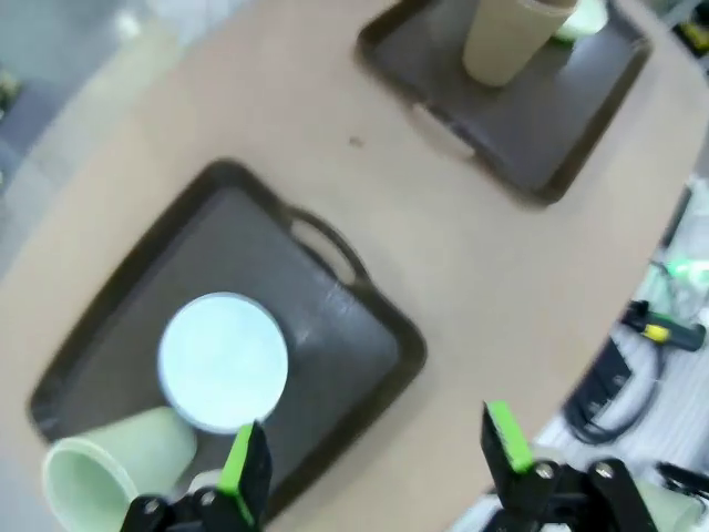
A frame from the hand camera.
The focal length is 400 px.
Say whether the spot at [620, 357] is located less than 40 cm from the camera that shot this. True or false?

false

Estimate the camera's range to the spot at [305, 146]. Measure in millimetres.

401 mm

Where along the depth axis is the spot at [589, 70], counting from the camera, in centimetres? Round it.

42 cm

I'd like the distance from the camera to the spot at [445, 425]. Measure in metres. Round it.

0.39 m

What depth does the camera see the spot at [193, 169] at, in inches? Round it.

16 in

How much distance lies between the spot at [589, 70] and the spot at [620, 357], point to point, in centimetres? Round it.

43 cm

